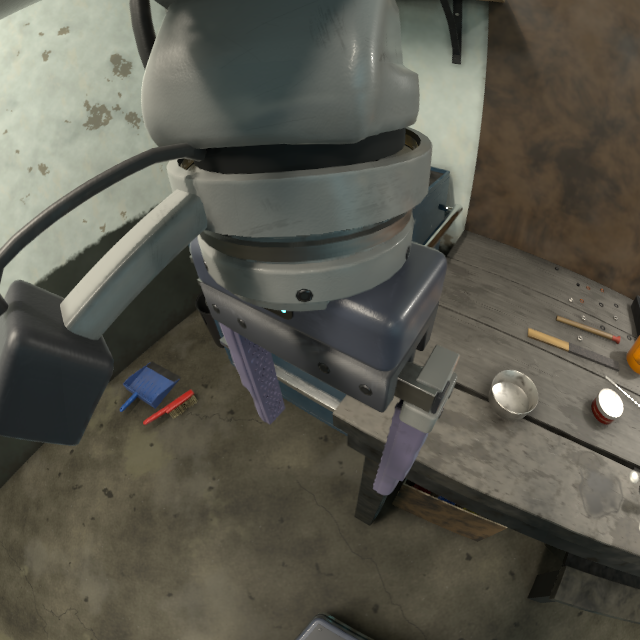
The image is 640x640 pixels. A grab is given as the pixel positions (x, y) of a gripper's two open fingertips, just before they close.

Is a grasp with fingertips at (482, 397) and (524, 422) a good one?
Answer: Yes

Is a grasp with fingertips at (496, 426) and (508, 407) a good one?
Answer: Yes

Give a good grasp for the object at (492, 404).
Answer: [[480, 399], [523, 425]]

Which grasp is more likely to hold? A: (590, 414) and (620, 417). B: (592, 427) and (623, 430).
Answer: A

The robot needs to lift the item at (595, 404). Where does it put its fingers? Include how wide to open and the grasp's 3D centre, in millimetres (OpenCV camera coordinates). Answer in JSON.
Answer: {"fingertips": [[591, 394], [617, 425]], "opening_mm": 84, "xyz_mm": [525, 166, 437]}

